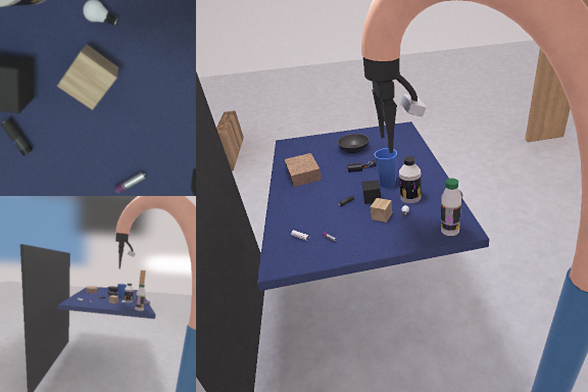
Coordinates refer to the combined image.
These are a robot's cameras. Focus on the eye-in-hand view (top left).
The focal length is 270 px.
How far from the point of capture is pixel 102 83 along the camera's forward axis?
273 millimetres

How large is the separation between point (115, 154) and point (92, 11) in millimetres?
180

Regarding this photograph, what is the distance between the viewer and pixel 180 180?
13.93 inches

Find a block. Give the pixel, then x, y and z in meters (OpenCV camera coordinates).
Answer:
(88,77), at (-0.009, -0.020, 0.272)

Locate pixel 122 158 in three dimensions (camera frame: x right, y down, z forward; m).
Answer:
(0.032, 0.080, 0.351)

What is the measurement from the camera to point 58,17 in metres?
0.30

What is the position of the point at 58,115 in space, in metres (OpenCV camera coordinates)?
(-0.048, 0.023, 0.339)

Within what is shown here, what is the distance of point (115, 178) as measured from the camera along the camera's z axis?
0.36 meters

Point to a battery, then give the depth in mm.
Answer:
(16,136), 340 mm

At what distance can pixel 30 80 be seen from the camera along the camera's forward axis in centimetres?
31.6

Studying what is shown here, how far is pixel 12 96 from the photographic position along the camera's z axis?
0.927ft

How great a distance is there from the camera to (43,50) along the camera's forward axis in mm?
313

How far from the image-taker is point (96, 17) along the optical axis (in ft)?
0.91

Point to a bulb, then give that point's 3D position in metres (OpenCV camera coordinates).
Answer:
(98, 12), at (0.001, -0.084, 0.273)
